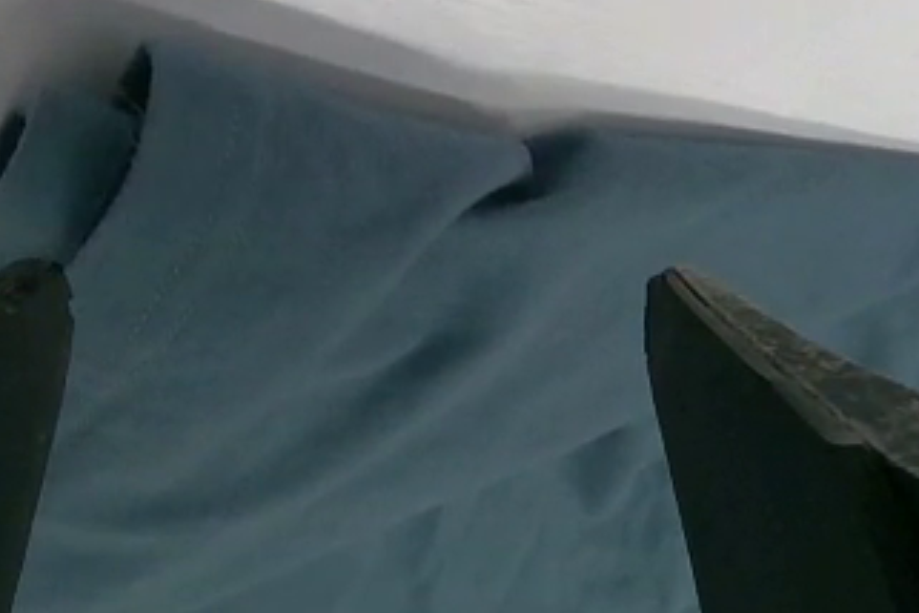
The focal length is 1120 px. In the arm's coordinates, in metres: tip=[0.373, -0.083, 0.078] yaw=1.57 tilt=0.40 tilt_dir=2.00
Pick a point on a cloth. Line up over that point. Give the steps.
Cloth: pixel (359, 565)
Where the gripper would land: (233, 14)
Gap right in the picture ≈ 0.011 m
Gap up in the picture ≈ -0.173 m
Picture right, in the arm's axes = (cos(yaw), sin(yaw)) = (cos(1.57), sin(1.57)) = (0.001, 1.000)
Picture up, in the arm's axes = (-sin(yaw), cos(yaw)) = (-1.000, 0.001)
Move = gap right × picture right + gap up × picture up = 0.011 × (0.001, 1.000) + (-0.173) × (-1.000, 0.001) = (0.173, 0.011) m
Goal = tip + move = (0.373, -0.083) + (0.173, 0.011) = (0.546, -0.072) m
Length of the move = √(0.173² + 0.011²) = 0.173 m
Already lined up (within 0.02 m)? 0.173 ≥ 0.02, so no
